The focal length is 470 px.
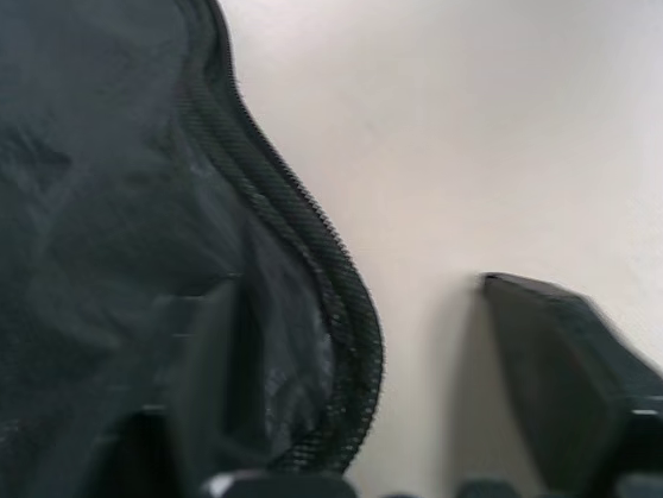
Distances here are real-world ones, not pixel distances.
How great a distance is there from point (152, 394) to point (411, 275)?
2.63 inches

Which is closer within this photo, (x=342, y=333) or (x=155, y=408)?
(x=155, y=408)

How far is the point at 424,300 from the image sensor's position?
0.356 ft

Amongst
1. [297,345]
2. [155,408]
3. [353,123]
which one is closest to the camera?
[155,408]

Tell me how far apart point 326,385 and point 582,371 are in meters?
0.045

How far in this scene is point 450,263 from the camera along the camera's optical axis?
0.113m

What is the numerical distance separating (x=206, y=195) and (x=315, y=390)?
0.169ft

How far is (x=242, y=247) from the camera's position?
10.4 cm

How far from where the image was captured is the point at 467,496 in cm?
6.3

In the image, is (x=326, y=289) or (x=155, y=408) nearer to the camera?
(x=155, y=408)

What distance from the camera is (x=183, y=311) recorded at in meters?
0.074

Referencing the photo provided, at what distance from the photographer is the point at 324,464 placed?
0.085 m

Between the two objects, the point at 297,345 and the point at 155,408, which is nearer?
the point at 155,408

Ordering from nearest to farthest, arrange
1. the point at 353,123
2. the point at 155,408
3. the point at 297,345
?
the point at 155,408 → the point at 297,345 → the point at 353,123

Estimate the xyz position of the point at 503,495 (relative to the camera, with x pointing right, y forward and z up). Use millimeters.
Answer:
(23, 62, -32)

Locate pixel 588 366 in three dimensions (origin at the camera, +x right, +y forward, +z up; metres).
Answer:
(0.037, 0.068, -0.017)

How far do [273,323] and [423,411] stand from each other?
3.6cm

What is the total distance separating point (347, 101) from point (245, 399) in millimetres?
87

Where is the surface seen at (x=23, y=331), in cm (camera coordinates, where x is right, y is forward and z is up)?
(-6.7, 10.0, -1.8)

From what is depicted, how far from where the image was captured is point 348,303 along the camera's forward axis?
0.326 feet

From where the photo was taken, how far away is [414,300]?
10.8 centimetres

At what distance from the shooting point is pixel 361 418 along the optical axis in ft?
0.297
